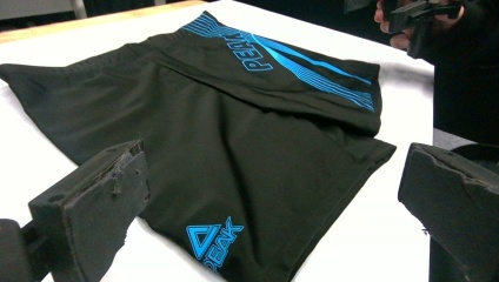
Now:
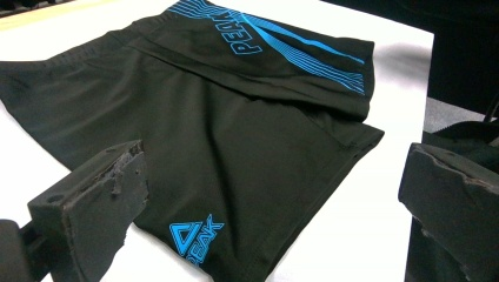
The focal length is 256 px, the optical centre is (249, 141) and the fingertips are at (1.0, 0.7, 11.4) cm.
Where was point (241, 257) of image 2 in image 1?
[262, 261]
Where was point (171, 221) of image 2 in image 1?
[188, 223]
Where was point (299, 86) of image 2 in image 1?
[311, 100]
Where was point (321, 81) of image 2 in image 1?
[332, 97]
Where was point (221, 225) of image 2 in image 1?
[241, 227]
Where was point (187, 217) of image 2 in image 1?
[205, 220]
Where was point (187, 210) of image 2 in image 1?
[205, 213]
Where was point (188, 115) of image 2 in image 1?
[203, 123]
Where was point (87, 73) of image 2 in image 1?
[104, 80]
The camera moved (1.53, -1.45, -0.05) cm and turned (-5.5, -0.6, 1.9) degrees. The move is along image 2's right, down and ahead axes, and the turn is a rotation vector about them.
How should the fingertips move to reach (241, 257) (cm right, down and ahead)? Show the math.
In image 1: (262, 261)
Lens distortion: small
Without the rotation = (262, 261) rotated by (5.5, 0.6, -1.9) degrees = (268, 232)
Disparity in x = 268 − 241 = 27 px
Pixels from centre = 268 − 249 = 19 px
Depth = (focal length × move right − pixels from centre × move ahead) ÷ disparity = (256 × 1.53 − 19 × (-0.05)) ÷ 27 = (391.68 − (-0.95)) ÷ 27 = 392.63 ÷ 27 = 14.5 cm
Right of the camera = (x − centre x) × depth ÷ focal length = (241 − 249) × 14.5 ÷ 256 = -0.5 cm
Down from the camera = (y − centre y) × depth ÷ focal length = (257 − 141) × 14.5 ÷ 256 = 6.6 cm
Offset = (right, down, depth) − fingertips = (-0.5, 6.6, 14.5) − (1.0, 0.7, 11.4) = (-1.5, 5.9, 3.1) cm
Is that point where the fingertips would close? no
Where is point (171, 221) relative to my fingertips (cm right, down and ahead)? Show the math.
In image 1: (188, 223)
Lens distortion: small
Without the rotation = (188, 223) rotated by (5.5, 0.6, -1.9) degrees = (195, 198)
Disparity in x = 195 − 171 = 24 px
Pixels from centre = 195 − 249 = -54 px
Depth = (focal length × move right − pixels from centre × move ahead) ÷ disparity = (256 × 1.53 − (-54) × (-0.05)) ÷ 24 = (391.68 − 2.7) ÷ 24 = 388.98 ÷ 24 = 16.2 cm
Right of the camera = (x − centre x) × depth ÷ focal length = (171 − 249) × 16.2 ÷ 256 = -4.9 cm
Down from the camera = (y − centre y) × depth ÷ focal length = (221 − 141) × 16.2 ÷ 256 = 5.1 cm
Offset = (right, down, depth) − fingertips = (-4.9, 5.1, 16.2) − (1.0, 0.7, 11.4) = (-5.9, 4.4, 4.8) cm
Is that point where the fingertips would close? no
